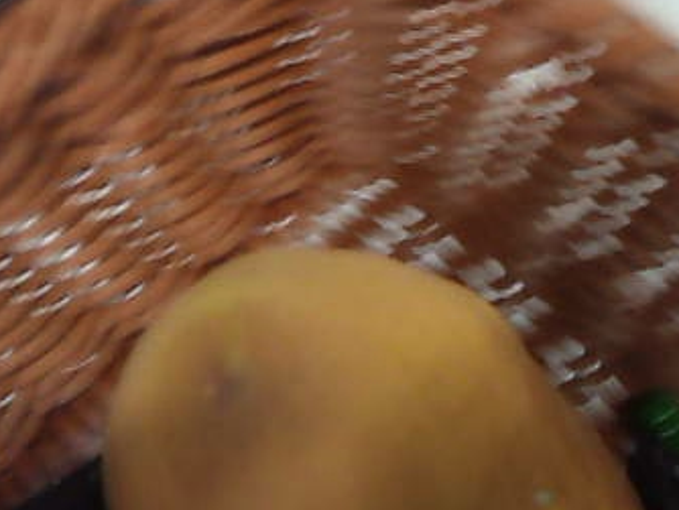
(1) Kindly provide the distance between the spot at x=509, y=374 and the spot at x=497, y=405. Measure in inches.
Solution: 0.2 inches
(2) is the spot at x=153, y=80 more distant from the lens than the spot at x=486, y=462
Answer yes or no.
Solution: yes
(3) Along the viewing direction, how far away is the spot at x=600, y=506? Measure in inches.
Solution: 4.1 inches
(4) Quick one: depth of the spot at x=362, y=389? Measure in inches.
Solution: 3.9 inches
(5) How far does the spot at x=600, y=506 sit from the spot at x=486, y=462? Measure in inches.
Solution: 0.6 inches
(6) Measure the straight-line distance from the spot at x=466, y=370 to the spot at x=362, y=389. Measure in inches.
Solution: 0.5 inches
